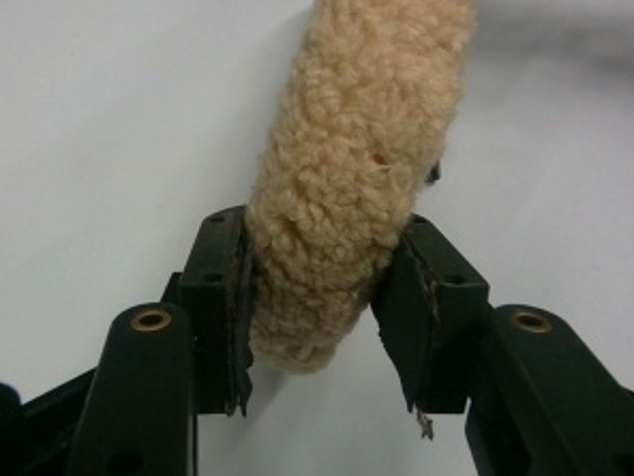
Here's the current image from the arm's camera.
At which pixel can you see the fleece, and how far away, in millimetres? column 352, row 189, 88 millimeters
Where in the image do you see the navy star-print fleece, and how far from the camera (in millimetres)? Can't see any navy star-print fleece
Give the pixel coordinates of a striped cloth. Striped cloth not visible
